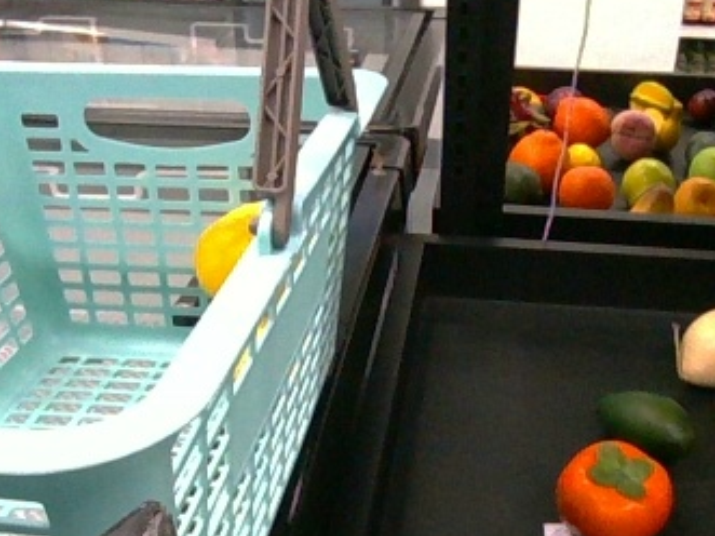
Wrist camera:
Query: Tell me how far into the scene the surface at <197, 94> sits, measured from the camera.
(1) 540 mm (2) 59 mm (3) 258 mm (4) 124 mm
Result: 1
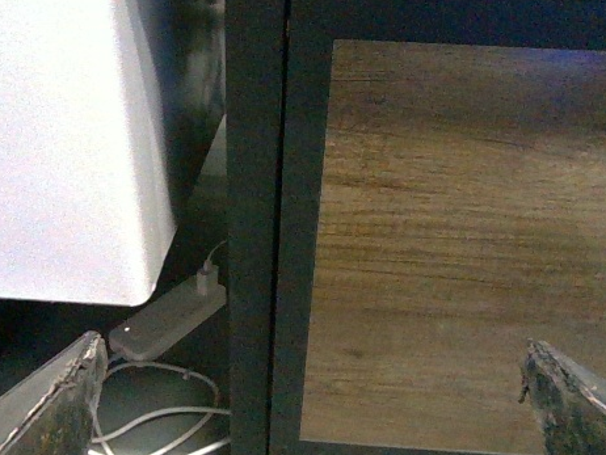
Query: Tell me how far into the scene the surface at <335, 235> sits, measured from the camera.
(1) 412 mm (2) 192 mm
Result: 1
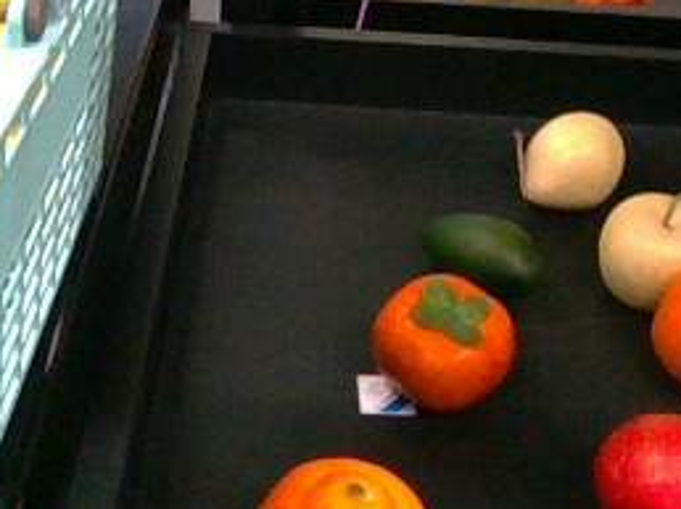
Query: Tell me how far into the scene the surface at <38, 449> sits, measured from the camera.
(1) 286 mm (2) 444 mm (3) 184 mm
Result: 2
